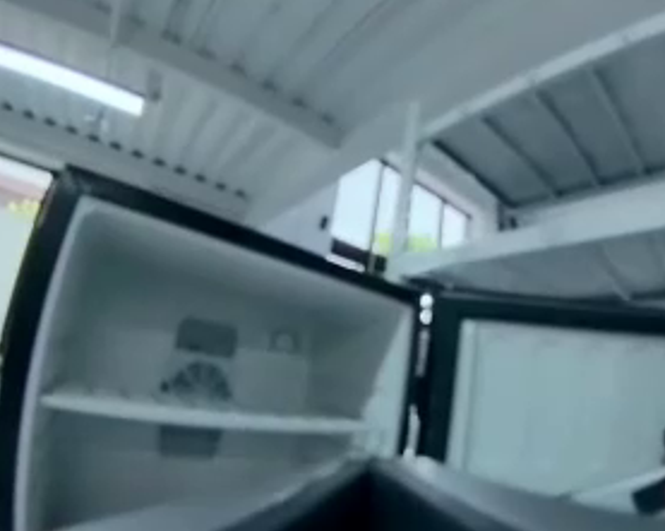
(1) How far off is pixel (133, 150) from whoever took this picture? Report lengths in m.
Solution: 3.410 meters
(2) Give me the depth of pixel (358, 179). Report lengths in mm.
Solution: 4621 millimeters
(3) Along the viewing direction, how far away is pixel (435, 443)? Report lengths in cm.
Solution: 36.0 centimeters
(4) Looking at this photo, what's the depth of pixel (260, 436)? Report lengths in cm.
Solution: 51.1 centimeters
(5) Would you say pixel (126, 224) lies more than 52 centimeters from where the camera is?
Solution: no
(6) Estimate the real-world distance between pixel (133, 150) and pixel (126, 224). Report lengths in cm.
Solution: 381.2 centimeters
